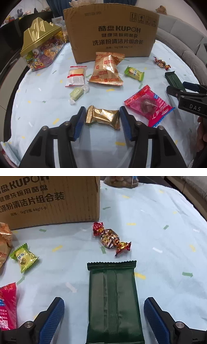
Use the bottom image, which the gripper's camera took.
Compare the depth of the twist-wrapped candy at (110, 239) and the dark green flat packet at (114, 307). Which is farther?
The twist-wrapped candy.
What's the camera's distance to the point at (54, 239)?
17.6 centimeters.
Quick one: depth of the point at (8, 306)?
10.0 centimeters.
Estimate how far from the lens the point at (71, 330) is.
10.6 centimeters.
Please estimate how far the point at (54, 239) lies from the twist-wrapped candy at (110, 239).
8.3 centimeters.
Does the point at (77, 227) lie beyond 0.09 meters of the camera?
Yes.
